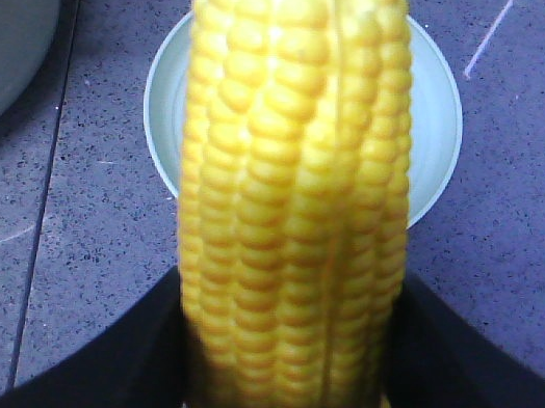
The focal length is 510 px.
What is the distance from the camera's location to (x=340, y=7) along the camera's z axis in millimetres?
78

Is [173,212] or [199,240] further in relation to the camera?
[173,212]

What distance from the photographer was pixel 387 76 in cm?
8.3

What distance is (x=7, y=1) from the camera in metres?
0.27

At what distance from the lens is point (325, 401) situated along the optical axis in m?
0.10

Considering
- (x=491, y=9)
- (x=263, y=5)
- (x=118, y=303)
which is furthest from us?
(x=491, y=9)

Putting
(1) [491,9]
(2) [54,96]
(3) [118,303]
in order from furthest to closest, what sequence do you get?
1. (1) [491,9]
2. (2) [54,96]
3. (3) [118,303]

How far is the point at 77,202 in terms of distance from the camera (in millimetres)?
315

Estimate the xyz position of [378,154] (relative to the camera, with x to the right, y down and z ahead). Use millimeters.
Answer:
(18, -8, 85)

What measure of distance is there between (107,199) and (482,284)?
23.2 centimetres

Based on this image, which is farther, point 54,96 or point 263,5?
point 54,96

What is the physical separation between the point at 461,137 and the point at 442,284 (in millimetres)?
91

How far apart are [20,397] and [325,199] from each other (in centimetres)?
5.0

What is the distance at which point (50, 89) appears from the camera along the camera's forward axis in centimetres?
33.6

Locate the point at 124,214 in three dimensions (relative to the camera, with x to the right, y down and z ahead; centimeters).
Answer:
(-8.8, 0.6, 31.4)

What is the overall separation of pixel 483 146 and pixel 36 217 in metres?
0.28

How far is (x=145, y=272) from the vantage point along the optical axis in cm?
30.4

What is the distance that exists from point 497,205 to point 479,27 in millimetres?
138

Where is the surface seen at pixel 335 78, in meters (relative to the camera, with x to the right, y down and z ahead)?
(0.010, -0.020, 0.079)

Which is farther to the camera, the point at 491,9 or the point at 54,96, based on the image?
the point at 491,9

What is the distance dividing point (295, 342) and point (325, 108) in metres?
0.04

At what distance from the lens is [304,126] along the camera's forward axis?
0.265 feet

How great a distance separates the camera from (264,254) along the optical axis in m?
0.09
